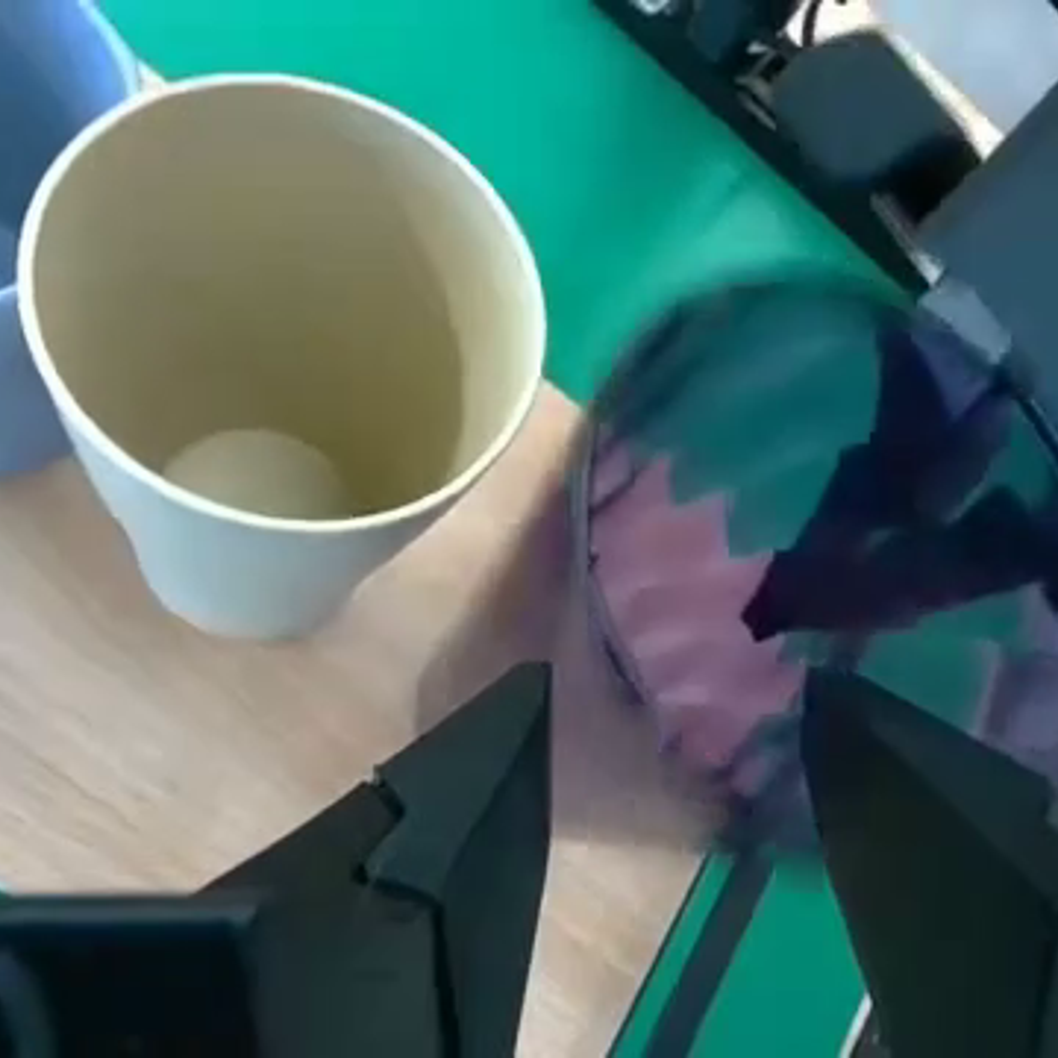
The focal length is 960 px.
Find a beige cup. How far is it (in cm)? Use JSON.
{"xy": [283, 289], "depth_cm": 20.0}
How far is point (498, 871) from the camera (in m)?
0.075
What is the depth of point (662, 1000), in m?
0.274
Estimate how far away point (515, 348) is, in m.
0.167
